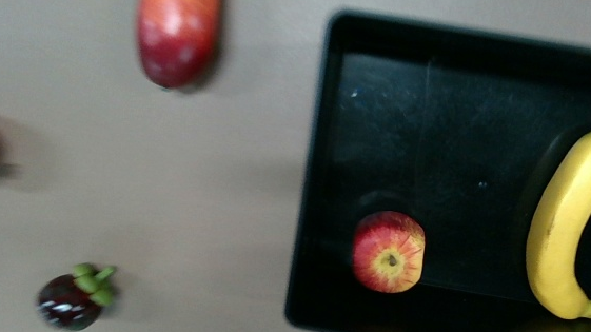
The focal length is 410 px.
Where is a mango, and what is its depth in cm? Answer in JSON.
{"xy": [178, 8], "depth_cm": 31.6}
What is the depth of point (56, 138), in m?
0.407
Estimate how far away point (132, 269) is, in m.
0.441
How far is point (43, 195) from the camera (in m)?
0.426
